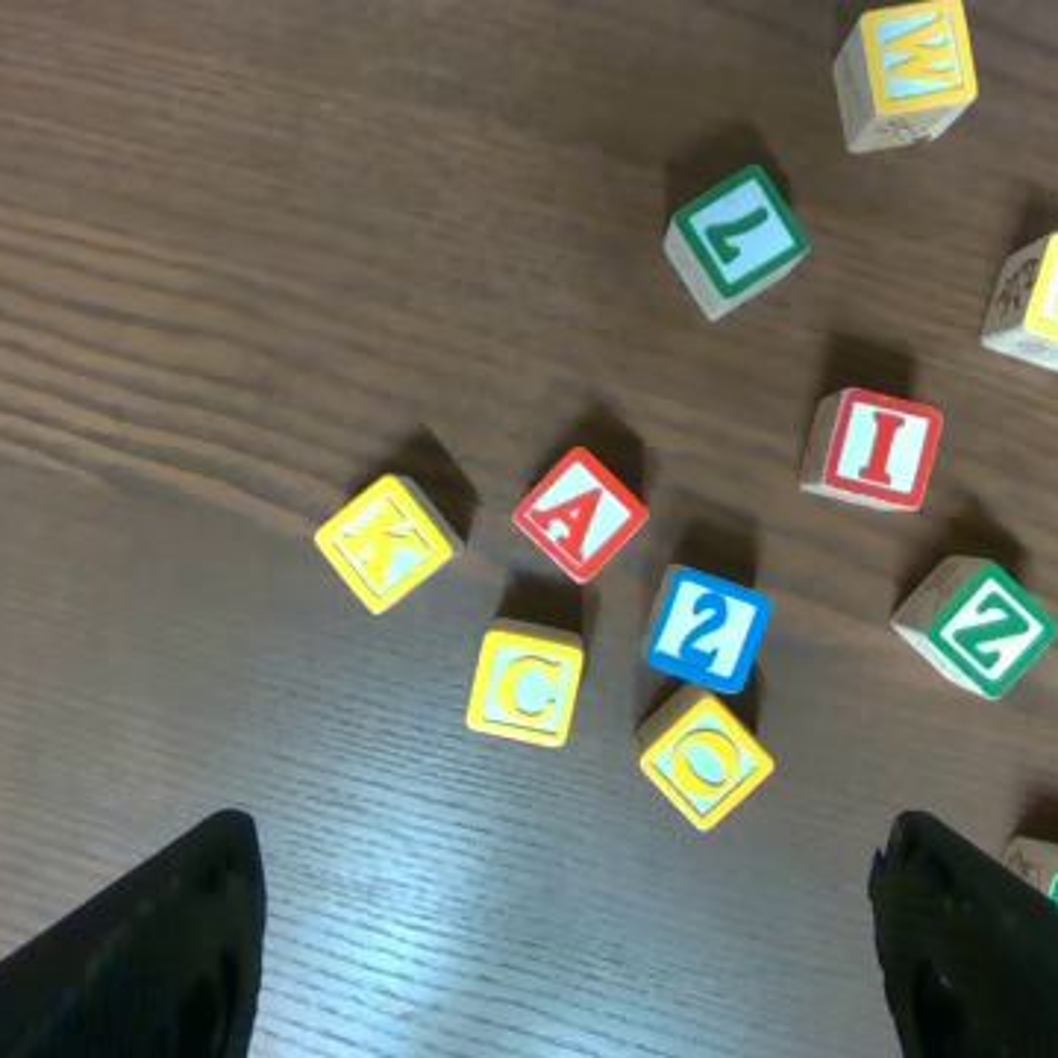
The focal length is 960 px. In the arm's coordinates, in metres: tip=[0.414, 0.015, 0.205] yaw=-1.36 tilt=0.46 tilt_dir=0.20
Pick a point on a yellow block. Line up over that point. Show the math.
Yellow block: pixel (527, 686)
Spot straight below the gripper: (551, 651)
Offset right in the image ~ -0.007 m
Offset up in the image ~ -0.010 m
Image right, in the arm's axes = (cos(yaw), sin(yaw)) = (cos(-1.36), sin(-1.36)) = (0.209, -0.978)
Image up, in the arm's axes = (-sin(yaw), cos(yaw)) = (0.978, 0.209)
Move = offset right * image right + offset up * image up = -0.007 * (0.209, -0.978) + (-0.010) * (0.978, 0.209) = (-0.011, 0.005) m
Target = tip + move = (0.414, 0.015) + (-0.011, 0.005) = (0.403, 0.020) m
Distance to move = sqrt((-0.011)**2 + 0.005**2) = 0.012 m
Lined up before the move (within 0.02 m)? 0.012 < 0.02, so yes
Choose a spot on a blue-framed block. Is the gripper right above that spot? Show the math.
Blue-framed block: pixel (689, 662)
Spot straight below the gripper: (551, 651)
Offset right in the image ~ 0.039 m
Offset up in the image ~ -0.002 m
Image right, in the arm's axes = (cos(yaw), sin(yaw)) = (cos(-1.36), sin(-1.36)) = (0.209, -0.978)
Image up, in the arm's axes = (-sin(yaw), cos(yaw)) = (0.978, 0.209)
Move = offset right * image right + offset up * image up = 0.039 * (0.209, -0.978) + (-0.002) * (0.978, 0.209) = (0.006, -0.039) m
Target = tip + move = (0.414, 0.015) + (0.006, -0.039) = (0.420, -0.024) m
Distance to move = sqrt(0.006**2 + (-0.039)**2) = 0.039 m
Lined up (within 0.02 m)? 0.039 >= 0.02, so no
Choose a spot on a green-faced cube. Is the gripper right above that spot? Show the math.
Green-faced cube: pixel (736, 245)
Spot straight below the gripper: (551, 651)
Offset right in the image ~ 0.051 m
Offset up in the image ~ 0.118 m
Image right, in the arm's axes = (cos(yaw), sin(yaw)) = (cos(-1.36), sin(-1.36)) = (0.209, -0.978)
Image up, in the arm's axes = (-sin(yaw), cos(yaw)) = (0.978, 0.209)
Move = offset right * image right + offset up * image up = 0.051 * (0.209, -0.978) + 0.118 * (0.978, 0.209) = (0.126, -0.025) m
Target = tip + move = (0.414, 0.015) + (0.126, -0.025) = (0.540, -0.010) m
Distance to move = sqrt(0.126**2 + (-0.025)**2) = 0.128 m
Lined up (within 0.02 m)? 0.128 >= 0.02, so no
